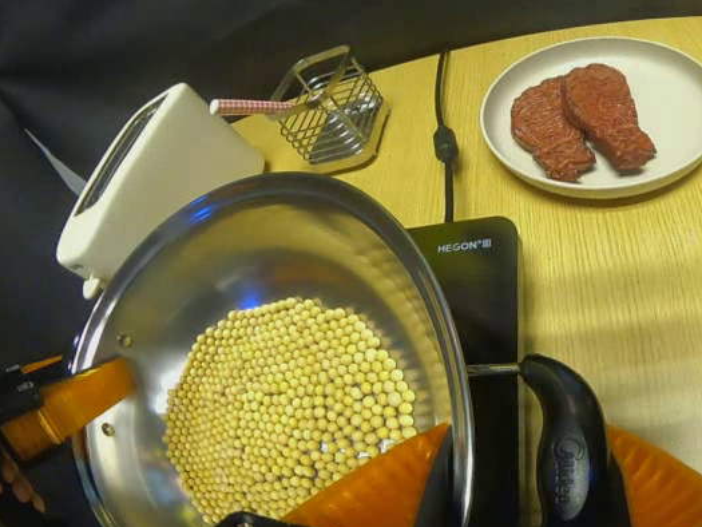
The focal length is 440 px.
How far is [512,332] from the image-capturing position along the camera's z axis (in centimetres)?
19.7

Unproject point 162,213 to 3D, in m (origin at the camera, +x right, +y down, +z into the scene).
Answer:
(-0.168, -0.045, 0.346)

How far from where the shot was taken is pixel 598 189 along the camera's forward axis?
0.791 ft

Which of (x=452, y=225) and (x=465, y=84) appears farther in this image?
(x=465, y=84)

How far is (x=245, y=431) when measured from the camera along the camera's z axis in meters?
0.24

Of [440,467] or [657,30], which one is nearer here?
[440,467]

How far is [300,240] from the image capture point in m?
0.24

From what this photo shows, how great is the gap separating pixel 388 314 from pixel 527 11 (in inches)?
17.27

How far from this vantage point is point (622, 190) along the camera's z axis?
234 mm

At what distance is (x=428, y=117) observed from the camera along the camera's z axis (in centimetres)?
41.7

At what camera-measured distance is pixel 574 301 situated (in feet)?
0.81

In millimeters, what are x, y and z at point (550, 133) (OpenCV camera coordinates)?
(152, -120, 299)

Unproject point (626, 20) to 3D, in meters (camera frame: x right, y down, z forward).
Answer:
(0.291, -0.336, 0.353)

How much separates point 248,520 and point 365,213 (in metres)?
0.14

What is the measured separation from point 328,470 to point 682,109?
1.286ft

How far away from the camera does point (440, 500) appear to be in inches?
3.88

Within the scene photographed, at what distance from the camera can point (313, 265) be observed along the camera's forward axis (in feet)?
0.81

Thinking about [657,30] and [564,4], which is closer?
[657,30]

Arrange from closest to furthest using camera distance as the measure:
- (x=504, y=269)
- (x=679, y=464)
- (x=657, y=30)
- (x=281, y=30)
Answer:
1. (x=679, y=464)
2. (x=504, y=269)
3. (x=657, y=30)
4. (x=281, y=30)

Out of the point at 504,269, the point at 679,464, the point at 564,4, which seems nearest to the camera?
the point at 679,464

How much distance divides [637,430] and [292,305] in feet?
0.73

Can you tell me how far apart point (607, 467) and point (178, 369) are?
0.913 feet

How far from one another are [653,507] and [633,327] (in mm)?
182
